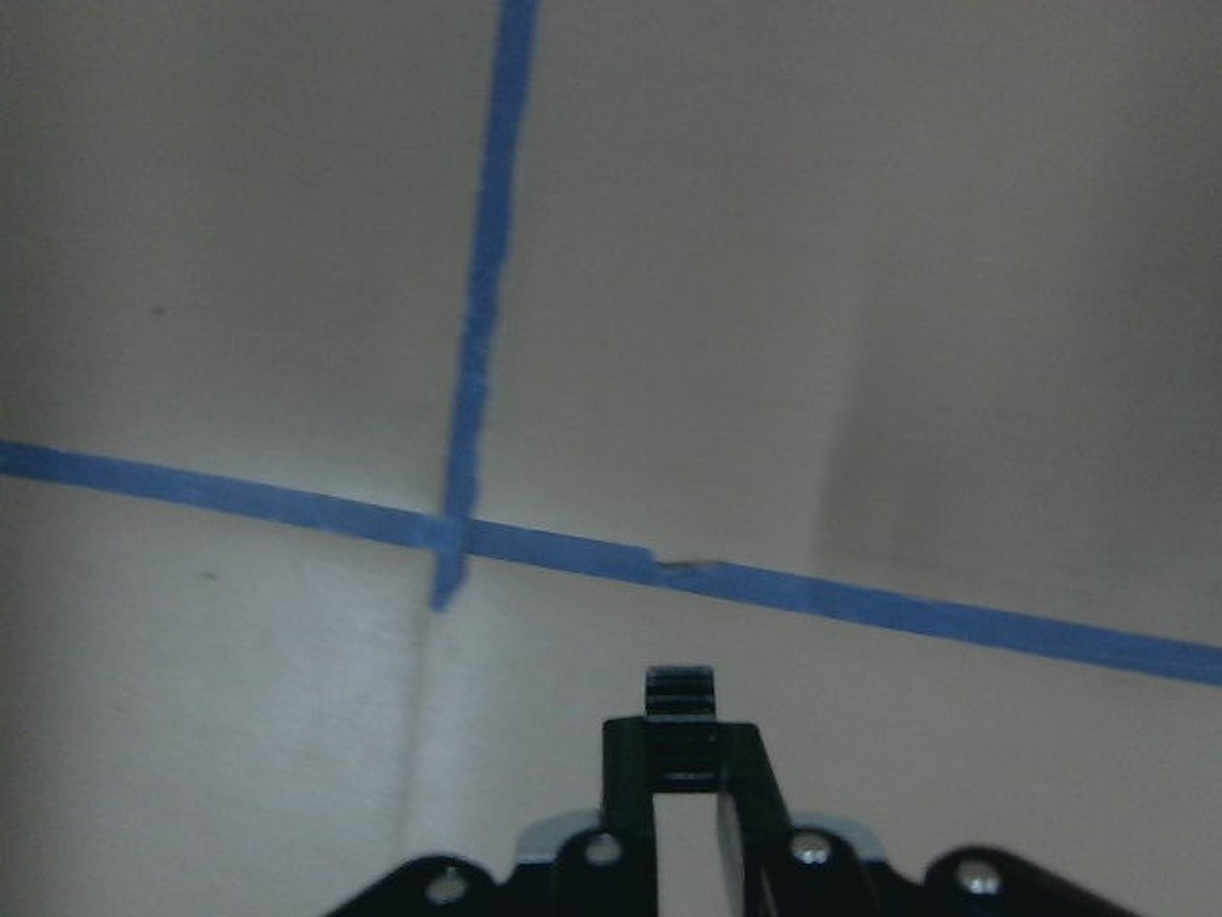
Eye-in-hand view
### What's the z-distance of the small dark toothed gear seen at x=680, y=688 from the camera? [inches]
The camera is 6.3 inches from the small dark toothed gear seen at x=680, y=688.

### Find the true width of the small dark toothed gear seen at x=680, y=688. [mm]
That'd be about 13 millimeters.

